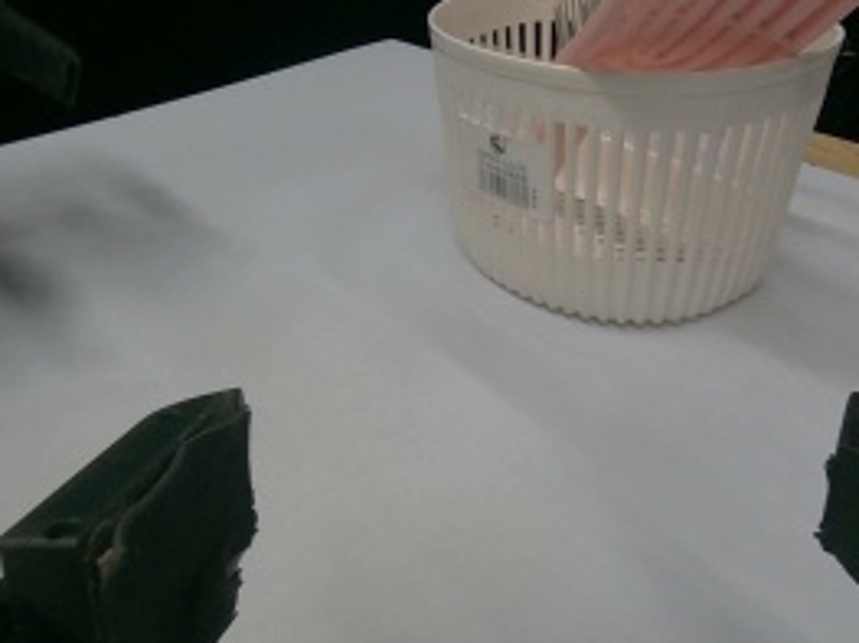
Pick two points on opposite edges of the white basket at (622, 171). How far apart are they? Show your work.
Actual size ~ 13.6 cm
Opposite edges: (445, 147), (793, 183)
Size in the image = sqrt((793 - 445)**2 + (183 - 147)**2) = 350 px
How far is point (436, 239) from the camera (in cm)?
35.3
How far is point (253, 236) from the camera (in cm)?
36.6
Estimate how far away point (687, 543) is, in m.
0.209
